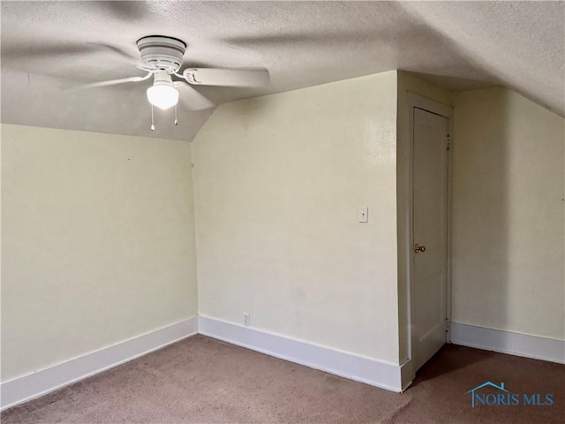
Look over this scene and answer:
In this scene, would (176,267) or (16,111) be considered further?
(176,267)

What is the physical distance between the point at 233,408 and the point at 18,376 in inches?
56.0

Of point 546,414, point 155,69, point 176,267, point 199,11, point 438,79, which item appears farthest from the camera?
point 176,267

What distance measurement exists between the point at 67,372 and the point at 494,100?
149 inches

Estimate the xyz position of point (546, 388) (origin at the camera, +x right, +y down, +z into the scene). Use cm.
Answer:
(174, 116, 271)

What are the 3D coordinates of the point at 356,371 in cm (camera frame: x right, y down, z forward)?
(52, 112, 291)

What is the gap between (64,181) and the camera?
2908mm

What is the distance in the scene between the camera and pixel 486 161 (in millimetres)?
3279

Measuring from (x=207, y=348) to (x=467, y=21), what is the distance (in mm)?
3060

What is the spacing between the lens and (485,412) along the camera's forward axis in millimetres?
2447

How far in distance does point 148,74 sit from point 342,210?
5.00 feet

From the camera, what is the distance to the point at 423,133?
9.78 feet

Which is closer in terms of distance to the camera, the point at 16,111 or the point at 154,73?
the point at 154,73

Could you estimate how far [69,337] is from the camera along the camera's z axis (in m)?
2.96

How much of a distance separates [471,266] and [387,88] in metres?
1.70

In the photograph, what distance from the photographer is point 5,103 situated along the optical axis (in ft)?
8.12

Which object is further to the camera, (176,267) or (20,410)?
(176,267)

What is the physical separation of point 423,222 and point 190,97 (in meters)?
1.97

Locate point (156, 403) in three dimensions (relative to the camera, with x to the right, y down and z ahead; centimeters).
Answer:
(-81, 123, 265)

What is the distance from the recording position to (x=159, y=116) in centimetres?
324

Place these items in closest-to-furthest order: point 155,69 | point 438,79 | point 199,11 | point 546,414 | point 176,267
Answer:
point 199,11, point 155,69, point 546,414, point 438,79, point 176,267

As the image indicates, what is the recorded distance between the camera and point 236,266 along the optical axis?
3582mm

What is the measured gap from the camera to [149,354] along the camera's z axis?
11.2ft
